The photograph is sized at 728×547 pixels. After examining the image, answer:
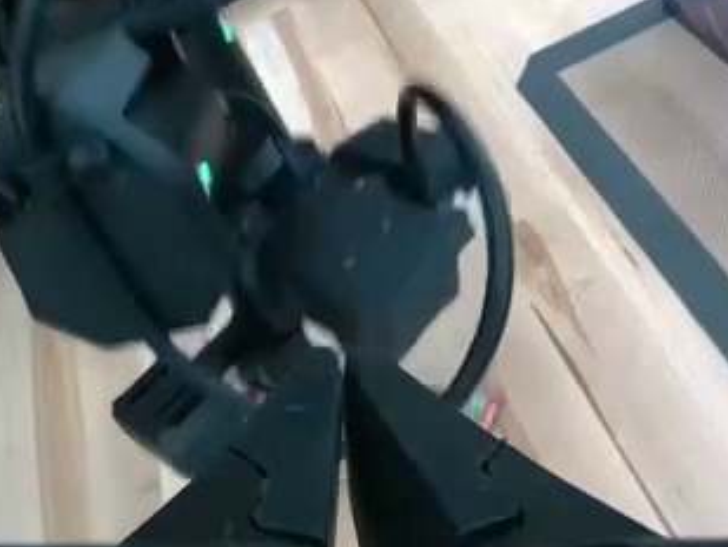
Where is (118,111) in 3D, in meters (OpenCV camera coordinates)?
(-0.062, -0.041, 0.188)

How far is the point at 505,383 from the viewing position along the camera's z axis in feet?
1.283

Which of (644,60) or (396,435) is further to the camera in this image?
(644,60)

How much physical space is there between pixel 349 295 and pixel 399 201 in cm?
3.9

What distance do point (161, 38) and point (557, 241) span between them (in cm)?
27.2

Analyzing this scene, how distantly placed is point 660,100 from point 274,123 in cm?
28.1

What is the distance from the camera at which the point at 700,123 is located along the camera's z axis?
0.444 metres

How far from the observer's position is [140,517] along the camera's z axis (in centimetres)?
40.6

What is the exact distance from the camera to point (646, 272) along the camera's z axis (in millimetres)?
402

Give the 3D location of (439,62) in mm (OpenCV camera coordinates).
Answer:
(51, -146, 534)

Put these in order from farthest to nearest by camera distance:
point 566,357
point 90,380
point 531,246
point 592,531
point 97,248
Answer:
point 90,380 > point 531,246 > point 566,357 > point 97,248 > point 592,531

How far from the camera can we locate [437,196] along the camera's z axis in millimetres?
272

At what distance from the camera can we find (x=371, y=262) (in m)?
0.257

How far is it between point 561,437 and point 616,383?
1.45 inches

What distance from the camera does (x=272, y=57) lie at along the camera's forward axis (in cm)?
59.8

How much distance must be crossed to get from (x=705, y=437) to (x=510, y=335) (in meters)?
0.099

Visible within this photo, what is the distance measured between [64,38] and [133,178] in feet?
0.186

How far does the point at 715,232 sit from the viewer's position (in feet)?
1.325

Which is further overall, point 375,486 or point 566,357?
point 566,357

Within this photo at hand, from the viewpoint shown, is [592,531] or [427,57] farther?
[427,57]

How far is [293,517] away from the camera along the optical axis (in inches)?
2.44

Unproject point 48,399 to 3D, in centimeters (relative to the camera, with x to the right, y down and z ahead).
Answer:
(-20.1, 8.0, 47.0)

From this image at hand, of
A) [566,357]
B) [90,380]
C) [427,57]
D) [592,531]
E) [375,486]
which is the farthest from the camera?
[427,57]
